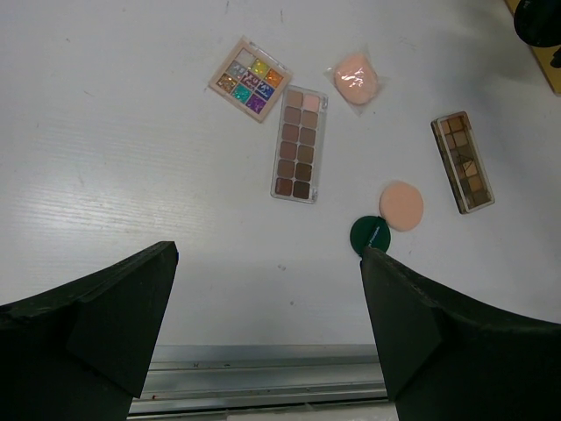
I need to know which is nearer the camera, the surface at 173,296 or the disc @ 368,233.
the surface at 173,296
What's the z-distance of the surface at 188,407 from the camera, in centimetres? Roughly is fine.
35 cm
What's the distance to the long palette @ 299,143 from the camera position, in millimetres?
396 mm
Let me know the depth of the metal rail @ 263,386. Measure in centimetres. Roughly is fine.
37 cm
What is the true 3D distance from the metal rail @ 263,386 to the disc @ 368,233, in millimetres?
207 mm
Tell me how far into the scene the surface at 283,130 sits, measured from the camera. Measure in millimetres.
393 mm
